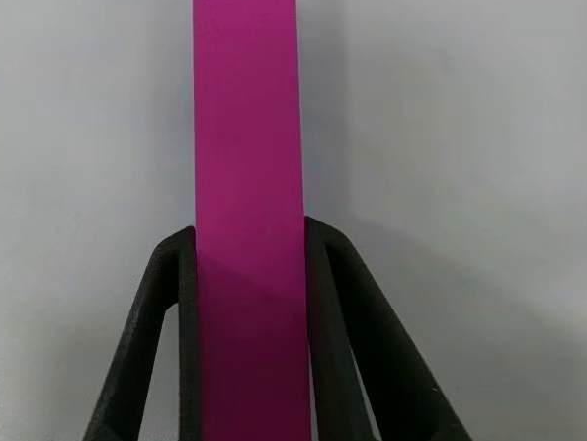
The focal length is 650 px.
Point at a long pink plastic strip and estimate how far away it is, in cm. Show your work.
Location: (248, 160)
Edges: (196, 242), (303, 238)
Size in pixels = √((303 - 196)² + (242 - 238)²) = 107 px
True size ≈ 1.9 cm
Distance = focal length × true size / size in pixels = 650 × 1.9 / 107 = 11.5 cm
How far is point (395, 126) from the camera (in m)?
0.137
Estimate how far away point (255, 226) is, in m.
0.117
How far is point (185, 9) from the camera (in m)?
0.144
